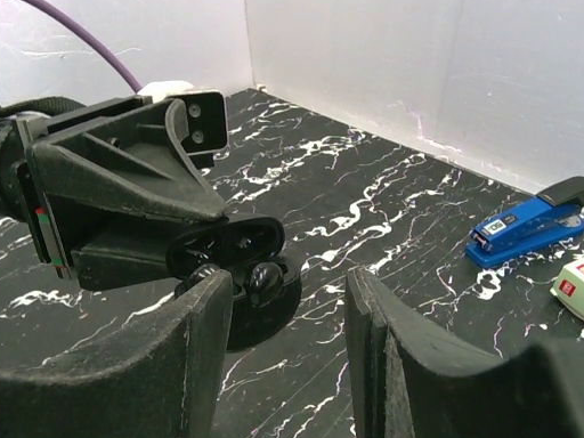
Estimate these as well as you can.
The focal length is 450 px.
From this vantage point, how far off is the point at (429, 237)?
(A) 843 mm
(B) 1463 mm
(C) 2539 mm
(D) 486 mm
D
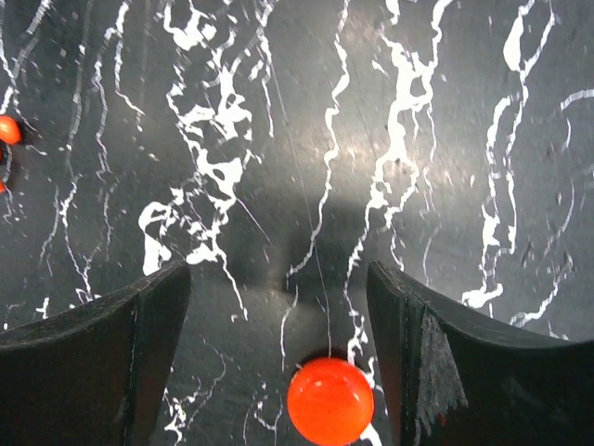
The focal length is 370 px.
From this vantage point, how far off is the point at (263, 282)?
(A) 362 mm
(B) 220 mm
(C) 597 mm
B
